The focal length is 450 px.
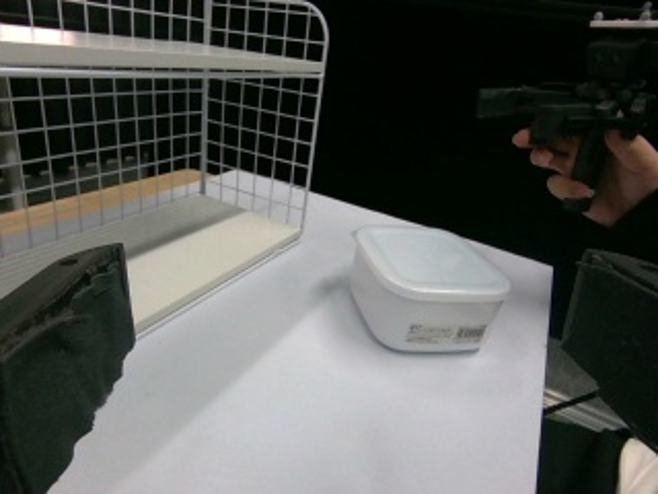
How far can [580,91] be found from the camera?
39.0cm

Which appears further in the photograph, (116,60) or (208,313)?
(208,313)

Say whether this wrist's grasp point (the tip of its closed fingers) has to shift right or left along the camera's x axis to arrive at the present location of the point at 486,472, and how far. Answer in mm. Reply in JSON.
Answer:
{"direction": "right", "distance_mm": 88}

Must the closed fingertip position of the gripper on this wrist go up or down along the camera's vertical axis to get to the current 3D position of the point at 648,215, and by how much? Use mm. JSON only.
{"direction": "up", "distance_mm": 36}

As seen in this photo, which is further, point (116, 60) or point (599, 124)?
point (599, 124)

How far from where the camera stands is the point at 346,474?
0.821 ft

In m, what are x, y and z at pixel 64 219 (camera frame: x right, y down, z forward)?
(-0.281, -0.030, 0.456)

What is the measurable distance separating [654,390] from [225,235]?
438mm

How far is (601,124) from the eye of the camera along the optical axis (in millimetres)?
362

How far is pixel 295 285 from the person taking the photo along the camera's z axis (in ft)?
1.429

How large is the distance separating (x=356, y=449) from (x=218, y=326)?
0.490 feet

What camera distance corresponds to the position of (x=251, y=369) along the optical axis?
315mm

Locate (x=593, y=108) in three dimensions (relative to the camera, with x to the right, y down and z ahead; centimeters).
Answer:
(20.8, -11.0, 36.1)

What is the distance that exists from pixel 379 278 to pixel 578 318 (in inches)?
10.08

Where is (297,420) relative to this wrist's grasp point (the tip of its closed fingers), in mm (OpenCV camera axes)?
(-25, 103, 166)

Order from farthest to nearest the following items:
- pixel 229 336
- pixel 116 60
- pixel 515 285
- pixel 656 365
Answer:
pixel 515 285 → pixel 229 336 → pixel 116 60 → pixel 656 365

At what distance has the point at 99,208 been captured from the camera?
49.2cm

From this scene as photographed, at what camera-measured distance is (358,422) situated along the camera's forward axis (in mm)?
287

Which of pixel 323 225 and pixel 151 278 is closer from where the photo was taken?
pixel 151 278

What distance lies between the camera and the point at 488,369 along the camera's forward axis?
0.361 metres

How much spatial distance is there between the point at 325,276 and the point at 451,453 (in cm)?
22.1

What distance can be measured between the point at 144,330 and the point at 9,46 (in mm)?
207

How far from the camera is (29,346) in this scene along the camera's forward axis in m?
0.055

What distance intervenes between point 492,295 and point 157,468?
0.254 meters

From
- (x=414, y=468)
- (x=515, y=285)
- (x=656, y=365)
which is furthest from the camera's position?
(x=515, y=285)

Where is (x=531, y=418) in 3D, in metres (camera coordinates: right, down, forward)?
(0.140, 0.120, 0.317)

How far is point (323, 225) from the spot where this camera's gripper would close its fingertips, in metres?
0.478
